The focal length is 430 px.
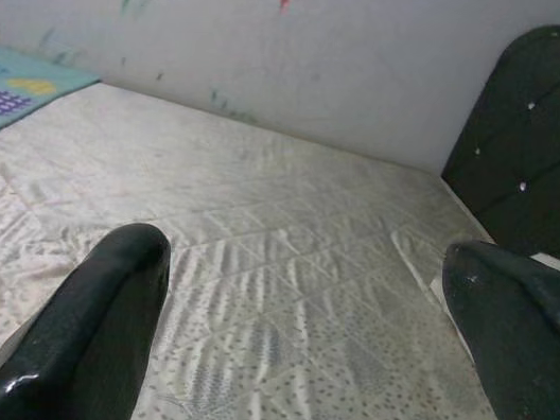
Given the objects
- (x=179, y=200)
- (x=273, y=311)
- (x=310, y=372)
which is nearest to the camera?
(x=310, y=372)

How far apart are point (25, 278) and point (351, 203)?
2.444 feet

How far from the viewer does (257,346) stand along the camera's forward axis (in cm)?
58.8

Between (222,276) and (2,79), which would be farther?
(2,79)

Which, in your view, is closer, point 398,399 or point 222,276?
point 398,399

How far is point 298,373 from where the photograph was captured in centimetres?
56.5

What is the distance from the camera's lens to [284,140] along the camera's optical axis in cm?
136.5

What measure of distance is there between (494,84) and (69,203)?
3.971 feet

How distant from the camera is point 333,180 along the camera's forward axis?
46.88 inches

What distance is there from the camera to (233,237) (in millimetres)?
805

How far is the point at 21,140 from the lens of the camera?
0.90 meters

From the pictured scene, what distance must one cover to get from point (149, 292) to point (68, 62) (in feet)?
4.87

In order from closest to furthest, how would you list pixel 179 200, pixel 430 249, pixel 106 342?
1. pixel 106 342
2. pixel 179 200
3. pixel 430 249

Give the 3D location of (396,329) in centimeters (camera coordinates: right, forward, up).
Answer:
(19.3, 70.9, -19.8)

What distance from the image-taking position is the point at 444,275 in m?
0.10

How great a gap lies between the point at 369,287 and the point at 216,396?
38.5cm

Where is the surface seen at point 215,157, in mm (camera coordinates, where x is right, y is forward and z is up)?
(-162, 1100, 132)

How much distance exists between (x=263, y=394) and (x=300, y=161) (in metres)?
0.81

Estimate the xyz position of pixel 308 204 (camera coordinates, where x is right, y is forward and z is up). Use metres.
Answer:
(0.066, 1.019, 0.013)

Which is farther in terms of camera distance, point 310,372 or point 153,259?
point 310,372

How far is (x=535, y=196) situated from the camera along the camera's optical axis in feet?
3.38

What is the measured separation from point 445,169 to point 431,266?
0.63m

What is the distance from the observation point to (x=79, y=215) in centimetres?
73.1
